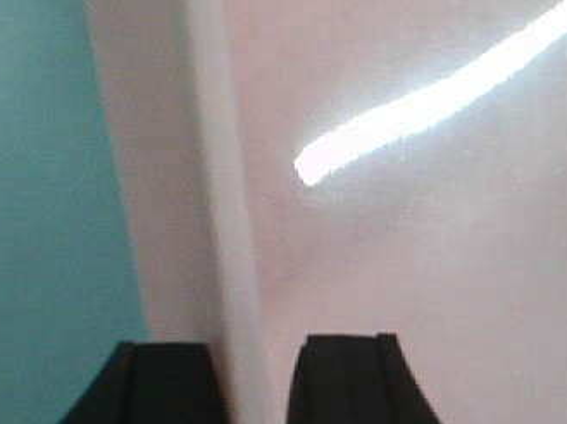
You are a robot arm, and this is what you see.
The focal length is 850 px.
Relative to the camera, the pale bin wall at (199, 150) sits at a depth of 104 millimeters.
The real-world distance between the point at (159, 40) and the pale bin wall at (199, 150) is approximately 22 millimeters.
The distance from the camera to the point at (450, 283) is 206 millimeters.
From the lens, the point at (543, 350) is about 214 millimeters away.
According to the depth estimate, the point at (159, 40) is 117 millimeters from the camera.
